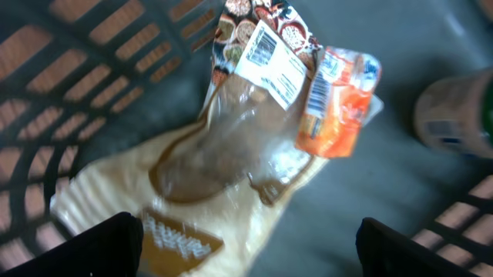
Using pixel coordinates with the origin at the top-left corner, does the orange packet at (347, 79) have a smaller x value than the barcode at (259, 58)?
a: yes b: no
b
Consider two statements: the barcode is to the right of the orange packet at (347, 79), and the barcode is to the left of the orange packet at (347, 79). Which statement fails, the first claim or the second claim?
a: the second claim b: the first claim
b
